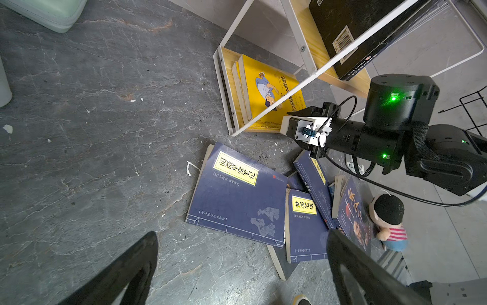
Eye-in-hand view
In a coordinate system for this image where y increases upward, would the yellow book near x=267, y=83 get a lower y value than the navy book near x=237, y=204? No
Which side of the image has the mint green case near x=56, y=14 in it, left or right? Left
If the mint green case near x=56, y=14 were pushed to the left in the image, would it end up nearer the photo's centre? No
